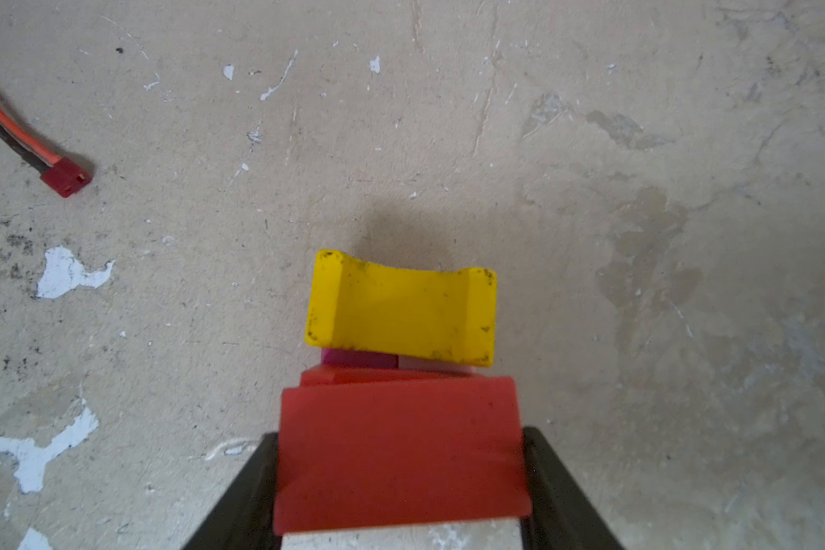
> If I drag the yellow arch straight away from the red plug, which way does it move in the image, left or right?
Right.
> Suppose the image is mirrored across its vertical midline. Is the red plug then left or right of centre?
Right.
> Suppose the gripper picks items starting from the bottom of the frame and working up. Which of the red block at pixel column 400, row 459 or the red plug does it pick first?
The red block.
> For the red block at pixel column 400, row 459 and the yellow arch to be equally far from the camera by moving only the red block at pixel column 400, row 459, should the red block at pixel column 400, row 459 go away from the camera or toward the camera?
Away from the camera.
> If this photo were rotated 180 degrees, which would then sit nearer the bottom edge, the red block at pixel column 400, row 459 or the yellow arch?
The yellow arch.
